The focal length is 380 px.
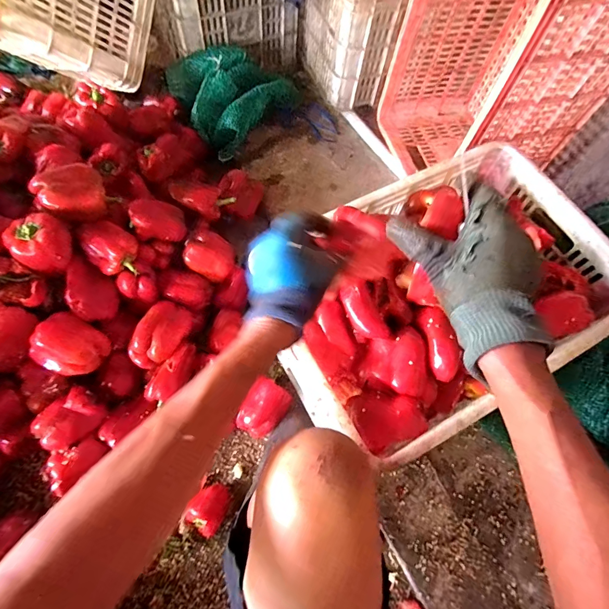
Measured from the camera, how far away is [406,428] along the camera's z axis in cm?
47.6

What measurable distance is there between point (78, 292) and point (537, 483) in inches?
28.85

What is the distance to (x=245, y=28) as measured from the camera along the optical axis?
0.990m

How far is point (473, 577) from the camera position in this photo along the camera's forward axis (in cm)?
66.2

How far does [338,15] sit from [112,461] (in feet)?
3.274

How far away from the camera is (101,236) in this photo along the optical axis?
695 mm

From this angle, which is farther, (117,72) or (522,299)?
(117,72)

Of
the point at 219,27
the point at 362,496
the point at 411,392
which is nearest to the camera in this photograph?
the point at 362,496

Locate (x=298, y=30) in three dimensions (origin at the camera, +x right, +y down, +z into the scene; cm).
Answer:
(-1.7, -77.5, 106.4)

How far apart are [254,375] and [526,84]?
0.692 meters

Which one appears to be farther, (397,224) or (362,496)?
(397,224)

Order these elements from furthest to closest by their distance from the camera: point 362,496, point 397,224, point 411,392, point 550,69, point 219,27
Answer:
point 219,27
point 550,69
point 411,392
point 397,224
point 362,496

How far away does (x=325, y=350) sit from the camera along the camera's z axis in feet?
1.689

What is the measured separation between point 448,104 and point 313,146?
398mm

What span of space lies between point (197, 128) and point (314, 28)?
42.2 cm

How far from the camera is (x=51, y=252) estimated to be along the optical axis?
646 millimetres

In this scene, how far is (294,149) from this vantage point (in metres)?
1.034

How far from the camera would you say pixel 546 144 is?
834 mm

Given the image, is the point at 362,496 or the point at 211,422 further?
the point at 211,422

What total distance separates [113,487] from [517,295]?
1.082ft

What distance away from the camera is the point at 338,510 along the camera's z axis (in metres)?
0.260

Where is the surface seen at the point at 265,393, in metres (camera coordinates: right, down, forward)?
(-0.076, 0.171, 0.722)

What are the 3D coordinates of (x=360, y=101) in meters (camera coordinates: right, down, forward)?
(0.157, -0.568, 1.053)
